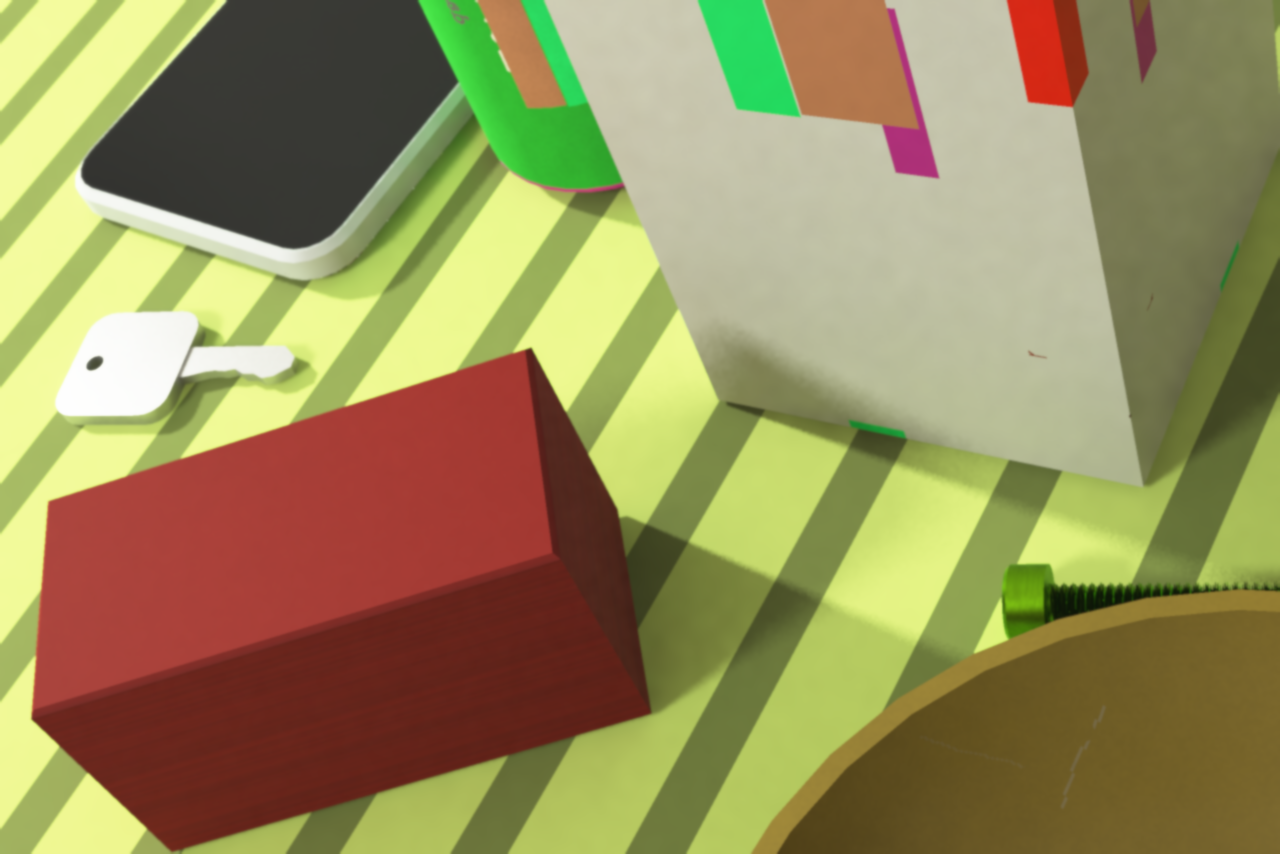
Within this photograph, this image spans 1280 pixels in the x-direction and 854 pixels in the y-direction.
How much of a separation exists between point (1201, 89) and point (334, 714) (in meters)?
0.153

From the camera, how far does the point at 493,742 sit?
0.984 ft

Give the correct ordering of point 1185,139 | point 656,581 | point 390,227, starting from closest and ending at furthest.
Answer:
point 1185,139
point 656,581
point 390,227

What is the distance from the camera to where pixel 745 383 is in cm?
32.6

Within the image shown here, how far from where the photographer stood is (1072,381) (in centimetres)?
28.5

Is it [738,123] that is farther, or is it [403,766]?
[403,766]

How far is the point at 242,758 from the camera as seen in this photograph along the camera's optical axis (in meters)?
0.294

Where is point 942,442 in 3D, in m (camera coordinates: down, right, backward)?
(0.002, 0.047, -0.314)

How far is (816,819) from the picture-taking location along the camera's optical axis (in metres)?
0.250

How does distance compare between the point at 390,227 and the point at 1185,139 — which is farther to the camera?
the point at 390,227

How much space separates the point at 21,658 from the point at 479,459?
0.112m

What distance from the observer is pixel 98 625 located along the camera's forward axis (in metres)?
0.286

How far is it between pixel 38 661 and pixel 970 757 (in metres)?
0.132

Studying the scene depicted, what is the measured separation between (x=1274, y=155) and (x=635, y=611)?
5.10 inches

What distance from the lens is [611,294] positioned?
35.8 centimetres

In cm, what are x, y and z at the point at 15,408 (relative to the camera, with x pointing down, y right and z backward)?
(-0.4, -12.1, -38.8)

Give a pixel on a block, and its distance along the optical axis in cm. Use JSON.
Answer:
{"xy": [338, 607], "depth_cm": 27.4}

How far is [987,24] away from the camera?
0.235m
